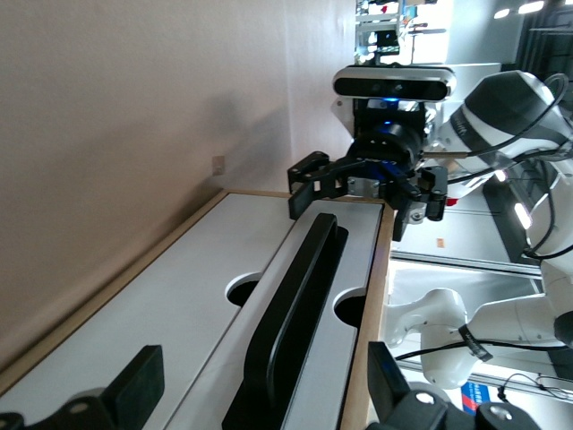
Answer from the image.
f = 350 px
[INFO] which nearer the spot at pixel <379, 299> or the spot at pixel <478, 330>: The spot at pixel <379, 299>
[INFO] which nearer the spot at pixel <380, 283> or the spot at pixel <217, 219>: The spot at pixel <380, 283>
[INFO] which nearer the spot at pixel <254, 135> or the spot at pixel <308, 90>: The spot at pixel <254, 135>
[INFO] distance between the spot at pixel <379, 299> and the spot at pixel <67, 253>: 8 in
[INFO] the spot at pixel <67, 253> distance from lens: 9 in
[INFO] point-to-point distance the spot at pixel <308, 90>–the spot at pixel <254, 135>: 12 in
